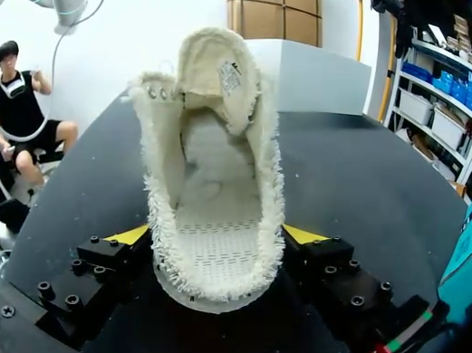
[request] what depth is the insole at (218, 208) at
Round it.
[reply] 14 cm
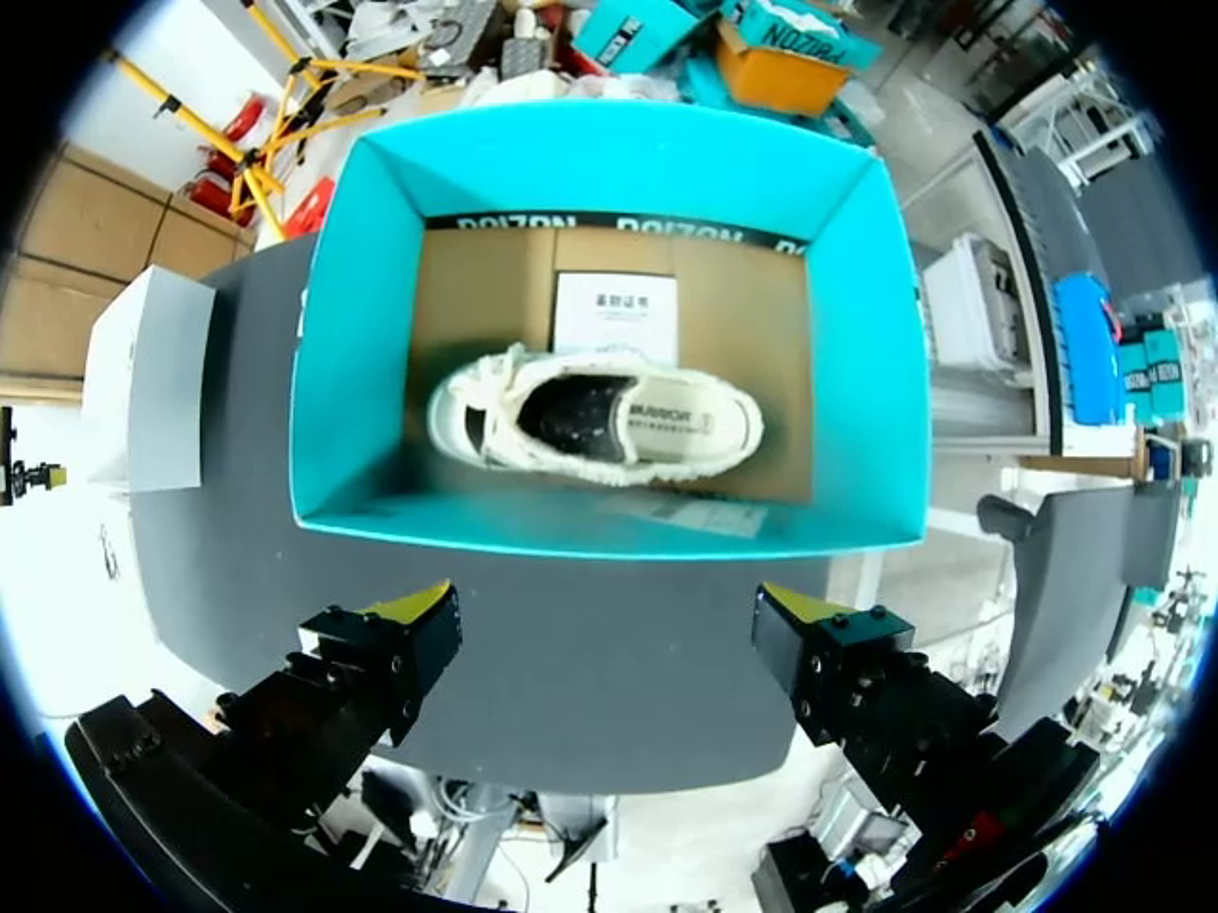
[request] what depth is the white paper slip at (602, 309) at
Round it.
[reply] 35 cm
